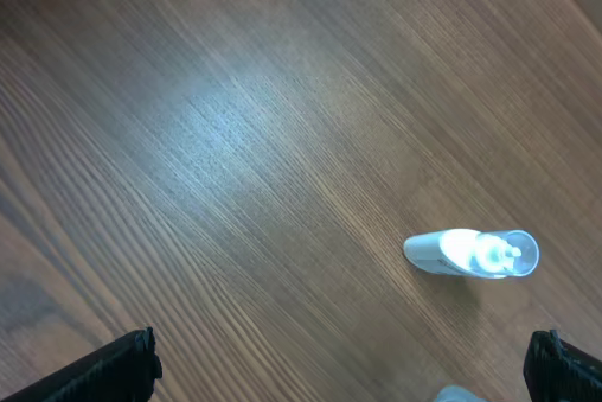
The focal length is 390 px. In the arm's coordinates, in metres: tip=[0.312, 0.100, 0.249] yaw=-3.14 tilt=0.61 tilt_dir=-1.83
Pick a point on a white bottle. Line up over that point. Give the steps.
White bottle: pixel (459, 250)
Where the gripper would land: (290, 288)
Gap right in the image ≈ 0.118 m
Gap up in the image ≈ 0.033 m
Image right, in the arm's axes = (cos(yaw), sin(yaw)) = (cos(-3.14), sin(-3.14)) = (-1.000, -0.002)
Image up, in the arm's axes = (-sin(yaw), cos(yaw)) = (0.002, -1.000)
Move = gap right · image right + gap up · image up = 0.118 · (-1.000, -0.002) + 0.033 · (0.002, -1.000) = (-0.118, -0.033) m
New position = tip + move = (0.312, 0.100) + (-0.118, -0.033) = (0.194, 0.067) m
Distance to move = √((-0.118)² + (-0.033)²) = 0.123 m
Already lined up (within 0.02 m)? 0.123 ≥ 0.02, so no
